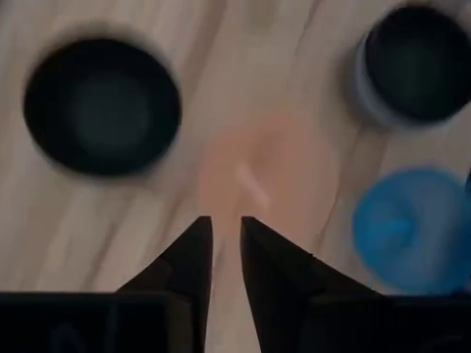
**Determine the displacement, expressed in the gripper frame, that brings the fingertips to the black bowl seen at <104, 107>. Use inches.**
left by 5.2, up by 0.2 and forward by 11.9

